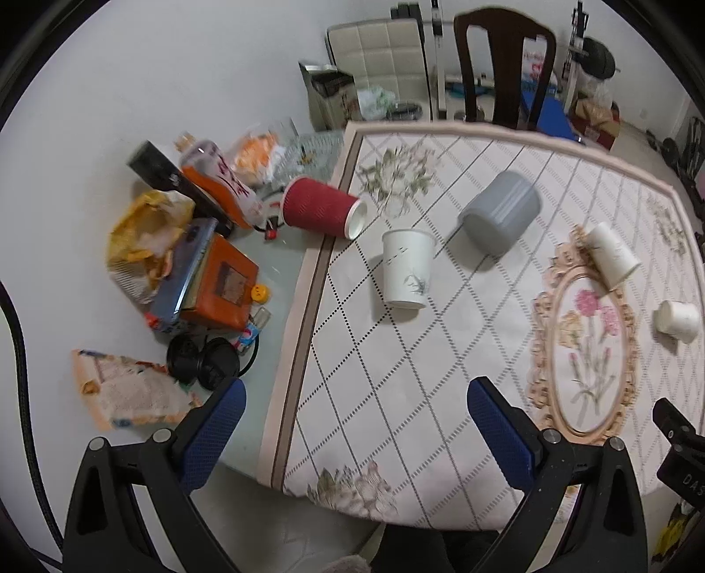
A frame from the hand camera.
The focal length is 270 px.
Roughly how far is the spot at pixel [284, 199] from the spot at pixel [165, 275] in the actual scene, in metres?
0.210 metres.

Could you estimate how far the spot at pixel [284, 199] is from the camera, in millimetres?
372 millimetres.

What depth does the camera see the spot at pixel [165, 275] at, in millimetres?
321 millimetres.

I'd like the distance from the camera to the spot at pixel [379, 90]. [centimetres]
88.7 centimetres.

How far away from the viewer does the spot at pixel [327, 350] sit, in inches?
14.3 inches.

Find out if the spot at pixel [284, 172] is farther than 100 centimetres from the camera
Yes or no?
No.

